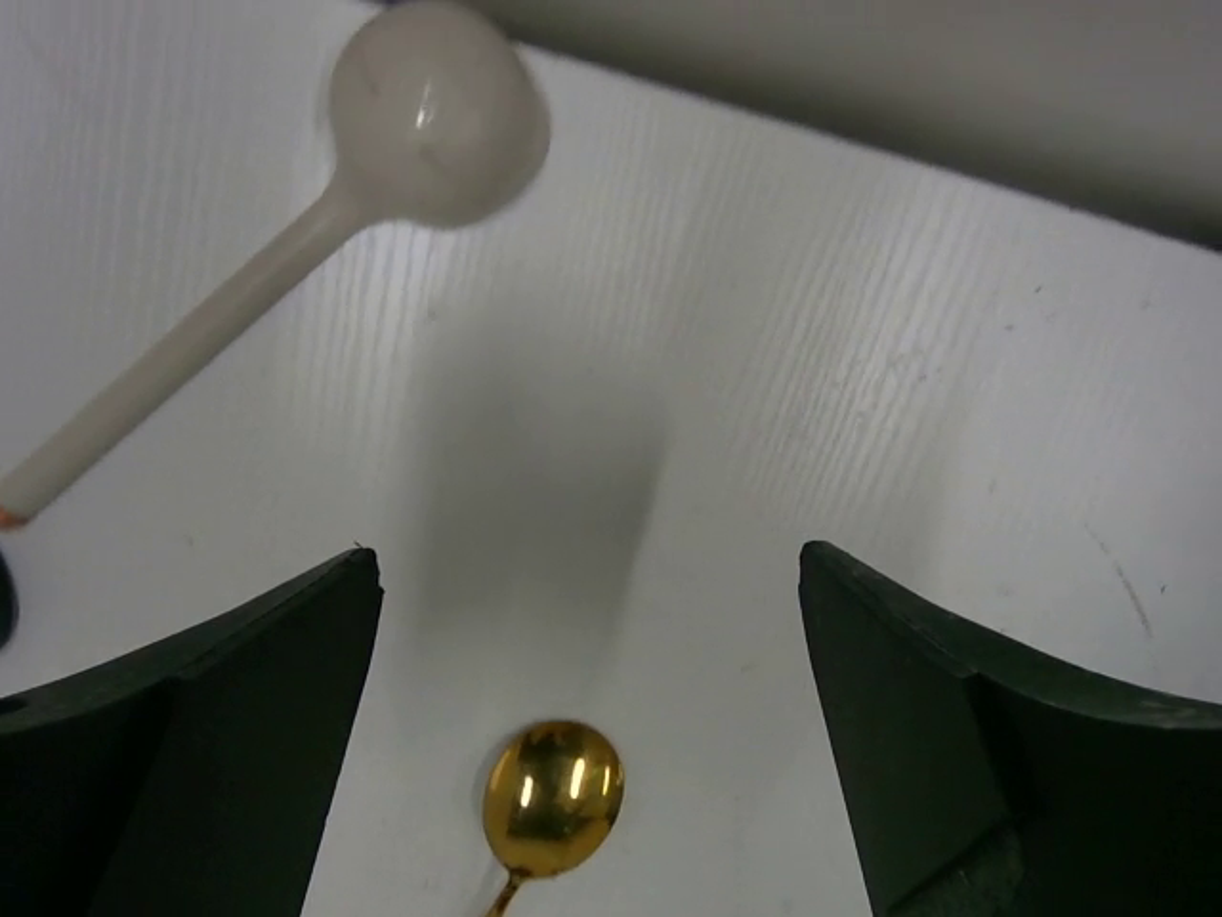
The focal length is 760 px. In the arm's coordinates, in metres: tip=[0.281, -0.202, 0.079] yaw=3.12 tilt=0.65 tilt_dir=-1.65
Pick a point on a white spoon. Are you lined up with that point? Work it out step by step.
White spoon: pixel (424, 92)
Spot straight below the gripper: (587, 491)
Gap right in the picture: about -0.032 m
Gap up in the picture: about 0.093 m
Picture right, in the arm's axes = (cos(yaw), sin(yaw)) = (cos(3.12), sin(3.12)) = (-1.000, 0.022)
Picture up, in the arm's axes = (-sin(yaw), cos(yaw)) = (-0.022, -1.000)
Move = gap right * picture right + gap up * picture up = -0.032 * (-1.000, 0.022) + 0.093 * (-0.022, -1.000) = (0.030, -0.094) m
Goal = tip + move = (0.281, -0.202) + (0.030, -0.094) = (0.311, -0.296) m
Length of the move = sqrt(0.030^2 + (-0.094)^2) = 0.099 m
Lined up (within 0.02 m)? 0.099 >= 0.02, so no
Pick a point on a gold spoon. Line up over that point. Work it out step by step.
Gold spoon: pixel (550, 791)
Spot straight below the gripper: (587, 491)
Gap right in the picture: about -0.012 m
Gap up in the picture: about -0.088 m
Picture right, in the arm's axes = (cos(yaw), sin(yaw)) = (cos(3.12), sin(3.12)) = (-1.000, 0.022)
Picture up, in the arm's axes = (-sin(yaw), cos(yaw)) = (-0.022, -1.000)
Move = gap right * picture right + gap up * picture up = -0.012 * (-1.000, 0.022) + (-0.088) * (-0.022, -1.000) = (0.014, 0.088) m
Goal = tip + move = (0.281, -0.202) + (0.014, 0.088) = (0.295, -0.114) m
Length of the move = sqrt(0.014^2 + 0.088^2) = 0.089 m
Already lined up (within 0.02 m)? 0.089 >= 0.02, so no
